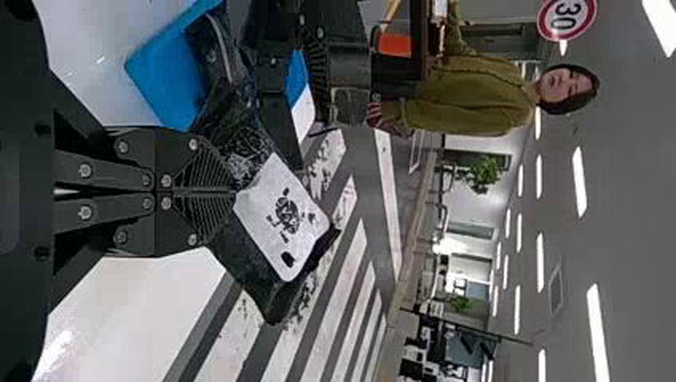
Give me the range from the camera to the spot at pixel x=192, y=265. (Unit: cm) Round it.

approximately 57 cm

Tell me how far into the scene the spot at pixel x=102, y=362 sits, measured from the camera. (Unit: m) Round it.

approximately 0.45 m

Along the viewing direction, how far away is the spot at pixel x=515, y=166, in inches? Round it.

approximately 314 in

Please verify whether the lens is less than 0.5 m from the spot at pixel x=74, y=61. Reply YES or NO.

YES

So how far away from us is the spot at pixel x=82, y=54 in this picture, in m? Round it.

approximately 0.38 m

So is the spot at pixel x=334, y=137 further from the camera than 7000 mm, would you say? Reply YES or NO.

NO

